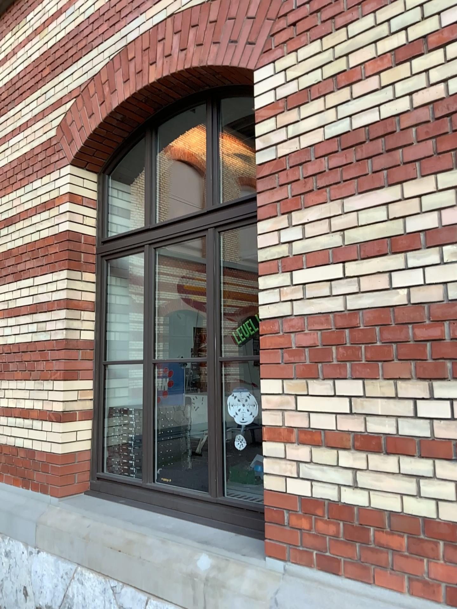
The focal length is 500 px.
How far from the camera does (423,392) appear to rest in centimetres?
186

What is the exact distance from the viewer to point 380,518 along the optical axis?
1.91 m

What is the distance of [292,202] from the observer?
2336mm

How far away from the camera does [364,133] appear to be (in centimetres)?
213

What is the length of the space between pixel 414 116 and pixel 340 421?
4.11ft

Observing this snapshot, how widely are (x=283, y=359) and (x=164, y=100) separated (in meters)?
1.90

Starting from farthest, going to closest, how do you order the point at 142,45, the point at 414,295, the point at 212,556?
the point at 142,45 > the point at 212,556 > the point at 414,295

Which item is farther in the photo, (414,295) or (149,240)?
(149,240)

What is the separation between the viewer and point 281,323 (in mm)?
2318

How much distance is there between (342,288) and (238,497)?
1.42 m

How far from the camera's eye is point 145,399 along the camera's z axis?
3.40 meters

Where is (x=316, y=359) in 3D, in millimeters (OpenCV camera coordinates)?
(384, 265, 2178)

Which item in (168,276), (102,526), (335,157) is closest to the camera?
(335,157)

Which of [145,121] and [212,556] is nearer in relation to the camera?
[212,556]

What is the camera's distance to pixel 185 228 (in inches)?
124

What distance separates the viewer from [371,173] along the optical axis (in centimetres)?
209

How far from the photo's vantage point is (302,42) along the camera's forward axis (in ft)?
7.82

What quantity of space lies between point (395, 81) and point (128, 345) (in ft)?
9.00

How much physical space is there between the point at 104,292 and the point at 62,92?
1569 millimetres

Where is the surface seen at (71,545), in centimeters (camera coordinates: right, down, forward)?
(-95, 150, 306)

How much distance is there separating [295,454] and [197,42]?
2.31m

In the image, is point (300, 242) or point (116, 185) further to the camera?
point (116, 185)

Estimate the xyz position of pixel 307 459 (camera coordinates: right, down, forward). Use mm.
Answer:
(339, 687, 2150)
